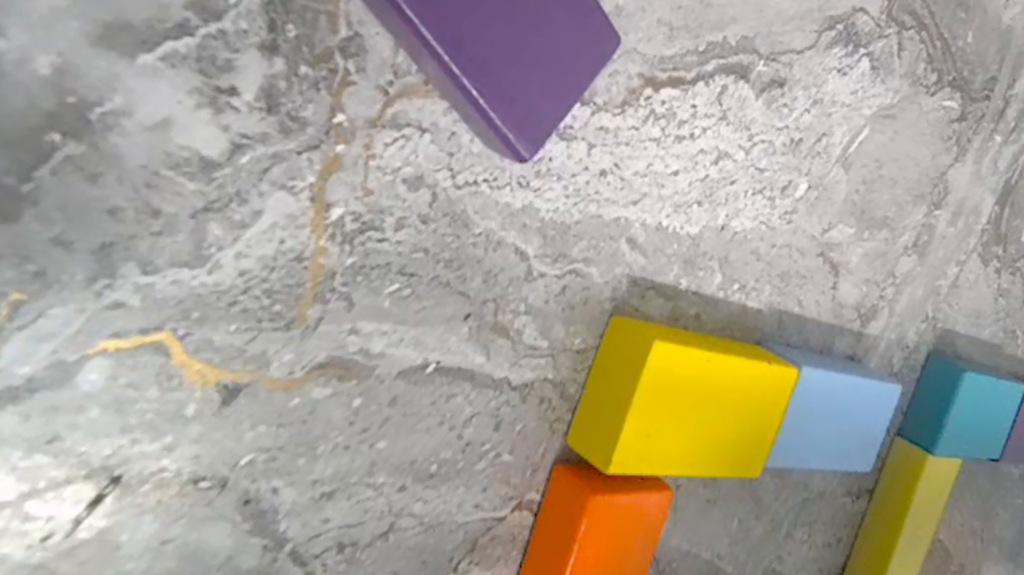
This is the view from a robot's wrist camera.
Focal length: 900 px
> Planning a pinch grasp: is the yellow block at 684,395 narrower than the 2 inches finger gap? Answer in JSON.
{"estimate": true}
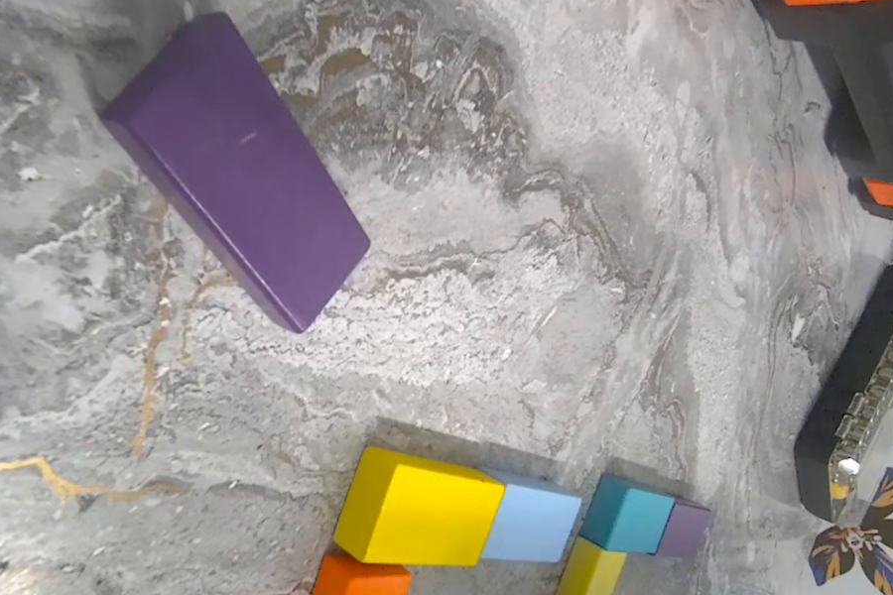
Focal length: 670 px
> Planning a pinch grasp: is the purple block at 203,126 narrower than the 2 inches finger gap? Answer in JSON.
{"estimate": true}
